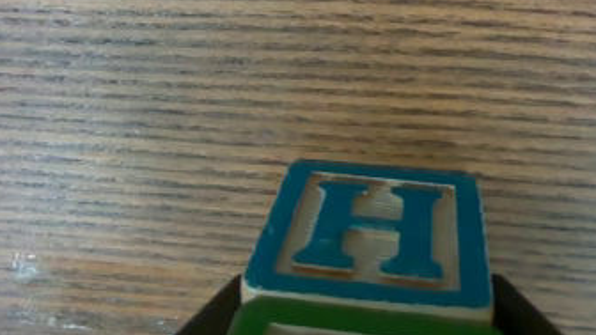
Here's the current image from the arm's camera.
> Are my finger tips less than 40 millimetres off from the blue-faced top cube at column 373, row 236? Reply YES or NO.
YES
